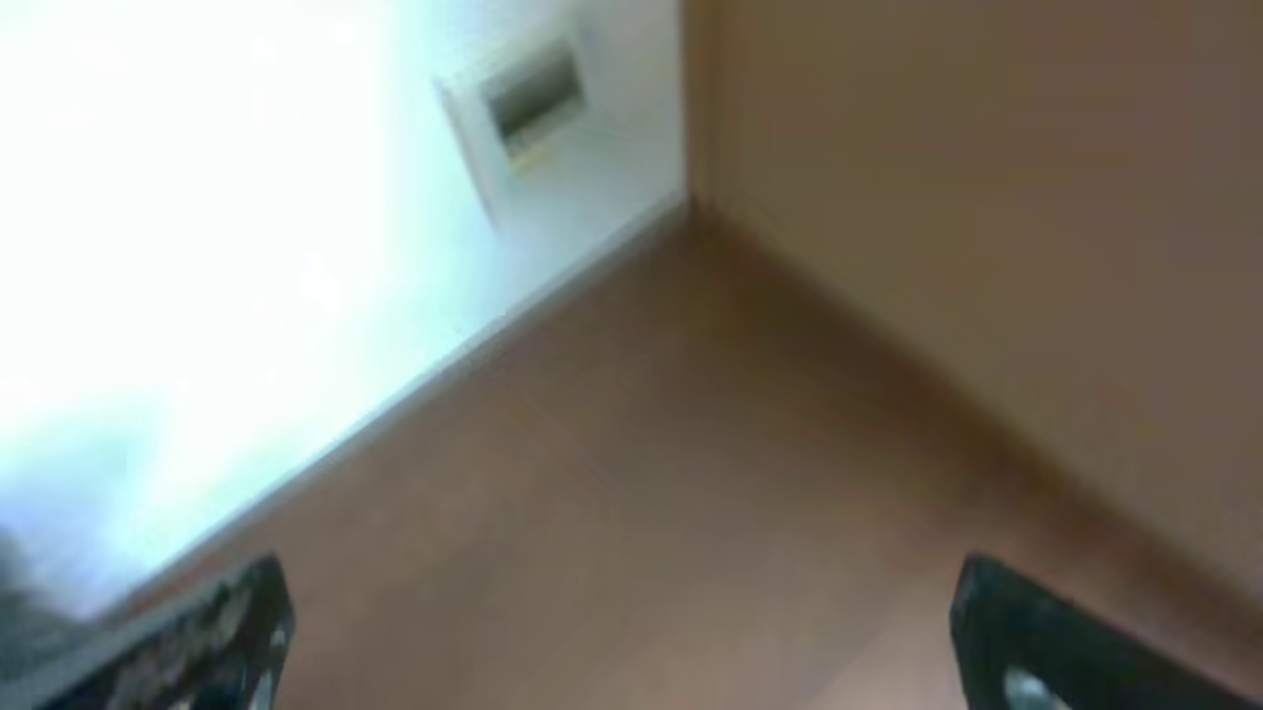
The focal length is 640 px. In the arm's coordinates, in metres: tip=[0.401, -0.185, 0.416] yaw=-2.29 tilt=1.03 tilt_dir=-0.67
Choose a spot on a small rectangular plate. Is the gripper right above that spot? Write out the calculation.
Small rectangular plate: pixel (518, 101)
Where the gripper would land: below the picture
Gap right in the picture ≈ -0.099 m
Gap up in the picture ≈ 0.394 m
Picture right, in the arm's axes = (cos(yaw), sin(yaw)) = (cos(-2.29), sin(-2.29)) = (-0.659, -0.752)
Picture up, in the arm's axes = (-sin(yaw), cos(yaw)) = (0.752, -0.659)
Move = gap right * picture right + gap up * picture up = -0.099 * (-0.659, -0.752) + 0.394 * (0.752, -0.659) = (0.362, -0.185) m
New position = tip + move = (0.401, -0.185) + (0.362, -0.185) = (0.763, -0.370) m
Length of the move = sqrt(0.362^2 + (-0.185)^2) = 0.407 m
Lined up (within 0.02 m)? 0.407 >= 0.02, so no
